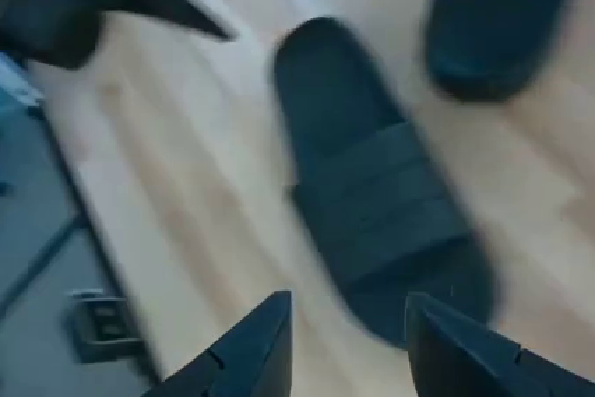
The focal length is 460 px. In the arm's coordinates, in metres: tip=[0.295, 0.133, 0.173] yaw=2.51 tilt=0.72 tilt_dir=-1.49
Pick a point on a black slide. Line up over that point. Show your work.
Black slide: at (394, 236)
Going straight down, the gripper lands at: (490, 312)
Gap right in the picture ~ -0.042 m
Gap up in the picture ~ 0.041 m
Picture right, in the arm's axes = (cos(yaw), sin(yaw)) = (cos(2.51), sin(2.51)) = (-0.807, 0.590)
Picture up, in the arm's axes = (-sin(yaw), cos(yaw)) = (-0.590, -0.807)
Move = gap right * picture right + gap up * picture up = -0.042 * (-0.807, 0.590) + 0.041 * (-0.590, -0.807) = (0.010, -0.058) m
New position = tip + move = (0.295, 0.133) + (0.010, -0.058) = (0.305, 0.075) m
Length of the move = sqrt(0.010**2 + (-0.058)**2) = 0.059 m
Lined up already (within 0.02 m)? 0.059 >= 0.02, so no
